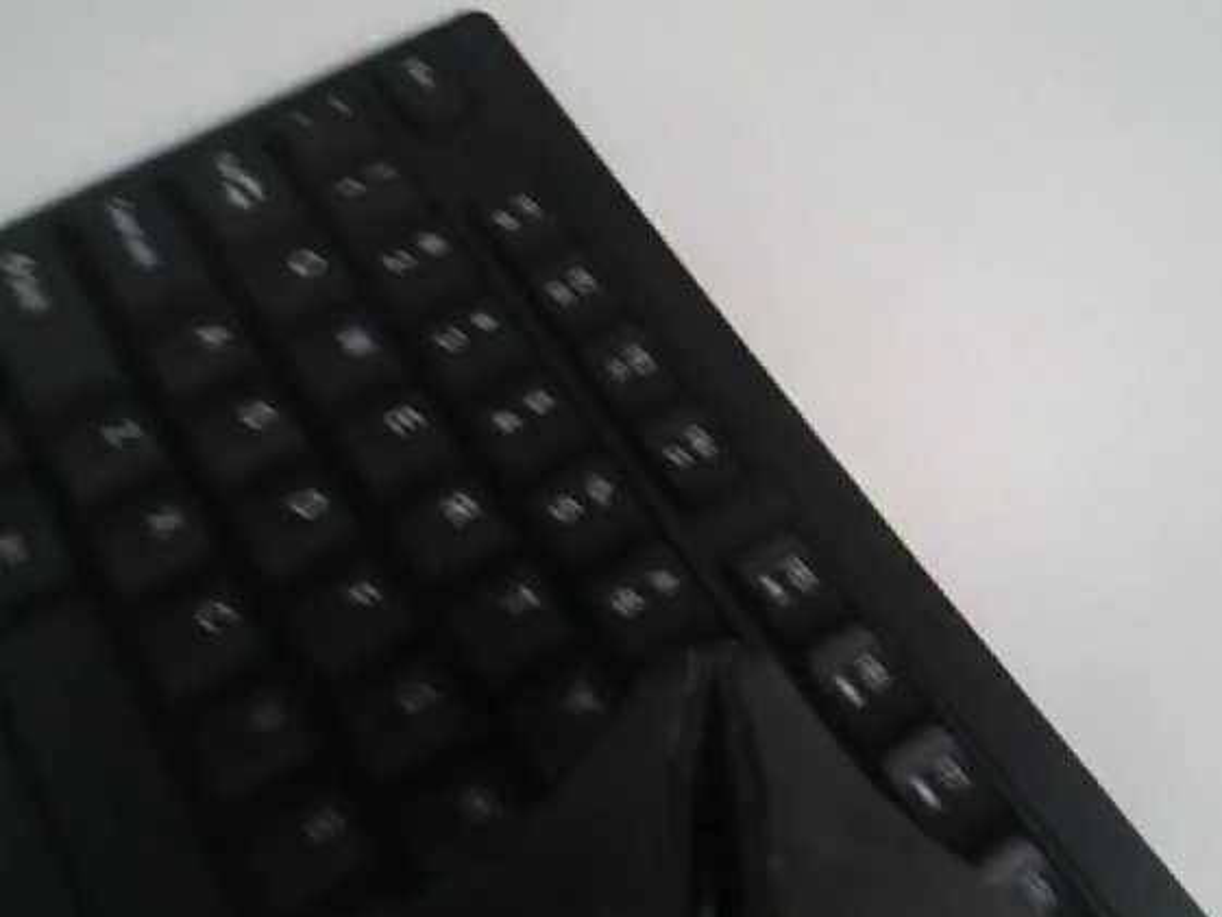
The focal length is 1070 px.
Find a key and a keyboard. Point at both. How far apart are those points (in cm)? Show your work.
Key: at (258, 739), depth ≈ 15.4 cm
Keyboard: at (388, 447), depth ≈ 17.1 cm
Offset across the image ≈ 4.4 cm
Depth offset = 17.1 - 15.4 = 1.7 cm
Straight-line distance = √(offset across the image² + depth offset²) = √(4.4² + 1.7²) = 4.7 cm
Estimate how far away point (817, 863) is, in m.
0.071
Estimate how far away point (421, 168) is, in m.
0.196
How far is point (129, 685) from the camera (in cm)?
15.8
